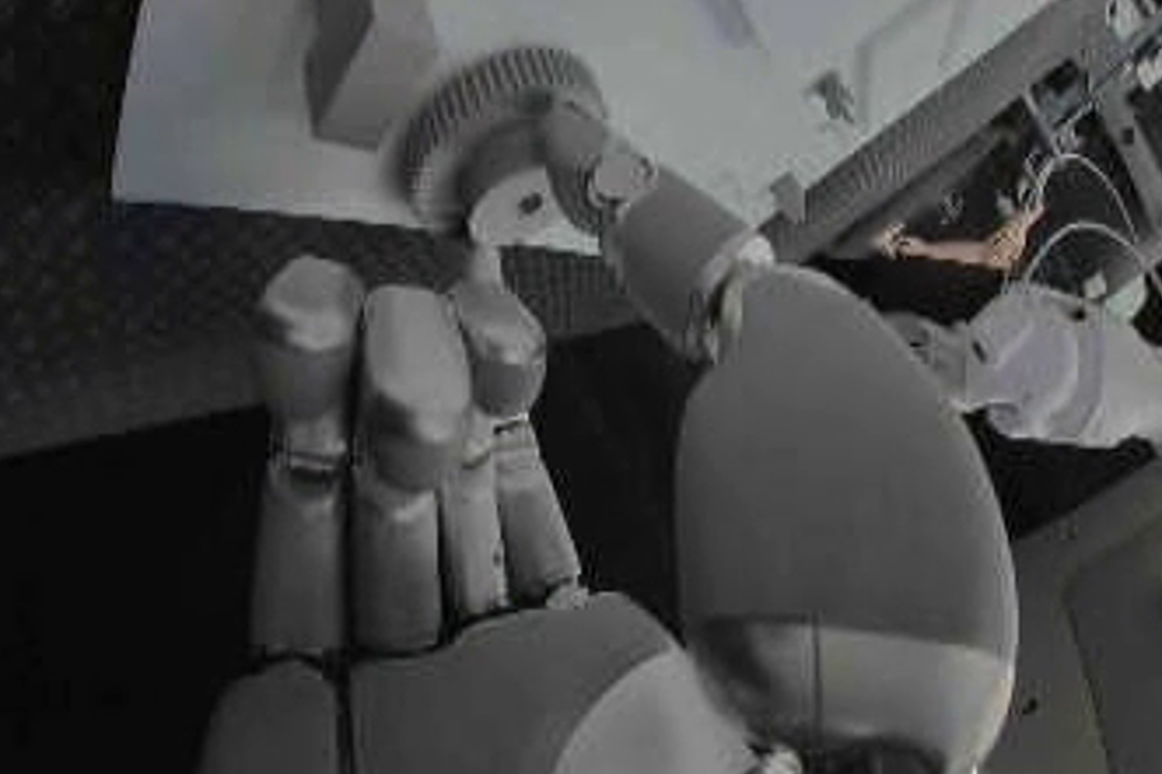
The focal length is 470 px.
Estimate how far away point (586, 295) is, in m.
0.324
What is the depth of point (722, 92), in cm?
17.0
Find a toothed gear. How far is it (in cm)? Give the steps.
Pixel: (512, 85)
Edges: (406, 190), (577, 57)
Size in the image = sqrt((577 - 406)**2 + (190 - 57)**2) = 217 px
True size ~ 5.2 cm
Depth = focal length * true size / size in the image = 470 * 5.2 / 217 = 11.3 cm
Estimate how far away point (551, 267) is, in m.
0.250
